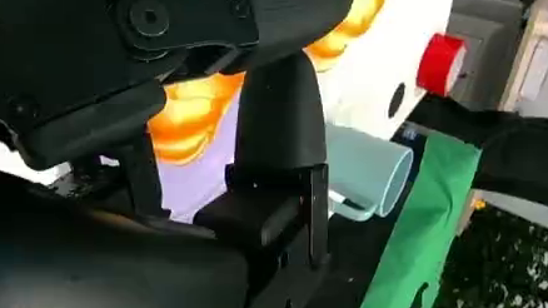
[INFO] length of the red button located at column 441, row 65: 0.093 meters
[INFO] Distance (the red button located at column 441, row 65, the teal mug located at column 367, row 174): 0.346 meters
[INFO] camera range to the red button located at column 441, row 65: 0.758 meters
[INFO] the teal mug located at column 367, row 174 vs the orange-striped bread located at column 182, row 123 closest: The orange-striped bread
